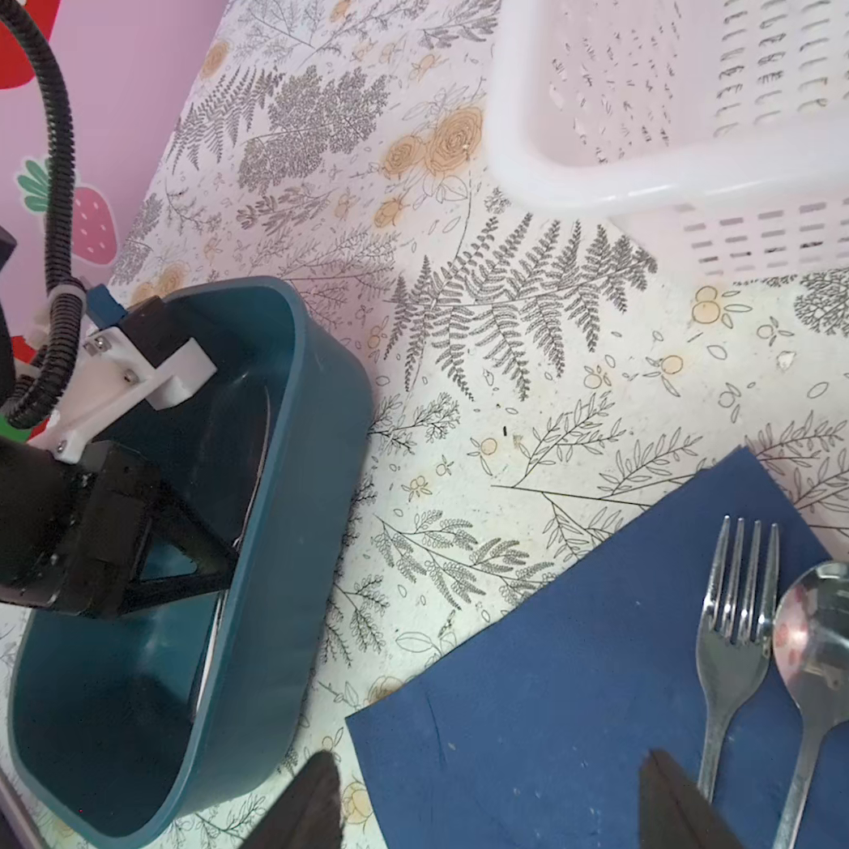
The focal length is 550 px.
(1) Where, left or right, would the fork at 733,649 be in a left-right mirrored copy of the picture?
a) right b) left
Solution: b)
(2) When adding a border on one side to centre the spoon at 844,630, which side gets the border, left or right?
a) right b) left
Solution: a)
